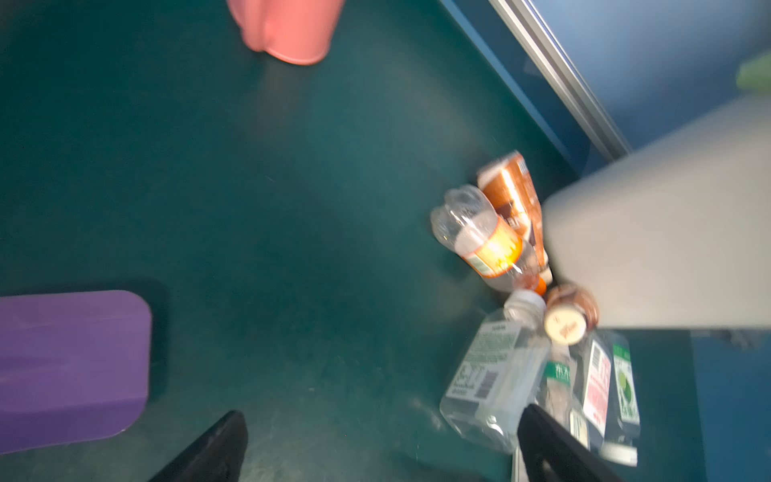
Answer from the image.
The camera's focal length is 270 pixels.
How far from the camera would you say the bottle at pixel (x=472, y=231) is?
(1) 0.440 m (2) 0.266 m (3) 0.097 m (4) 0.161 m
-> (2) 0.266 m
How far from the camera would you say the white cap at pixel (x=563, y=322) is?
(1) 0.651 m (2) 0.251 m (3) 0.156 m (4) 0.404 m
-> (2) 0.251 m
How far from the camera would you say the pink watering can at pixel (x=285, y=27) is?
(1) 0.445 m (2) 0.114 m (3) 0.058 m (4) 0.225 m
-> (4) 0.225 m
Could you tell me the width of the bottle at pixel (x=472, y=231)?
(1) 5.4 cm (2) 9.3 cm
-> (1) 5.4 cm
